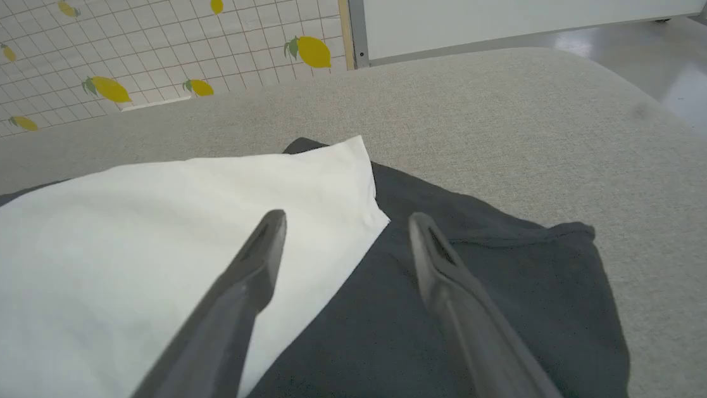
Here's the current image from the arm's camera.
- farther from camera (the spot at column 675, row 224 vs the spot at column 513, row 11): The spot at column 513, row 11.
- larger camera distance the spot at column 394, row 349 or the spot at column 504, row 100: The spot at column 504, row 100.
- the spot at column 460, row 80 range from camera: 34.2 centimeters.
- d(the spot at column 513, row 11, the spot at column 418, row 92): 92.0 centimeters.
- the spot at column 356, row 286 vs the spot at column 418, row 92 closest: The spot at column 356, row 286.
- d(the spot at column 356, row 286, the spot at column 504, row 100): 23.4 centimeters.
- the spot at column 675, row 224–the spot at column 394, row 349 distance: 20.0 centimeters.
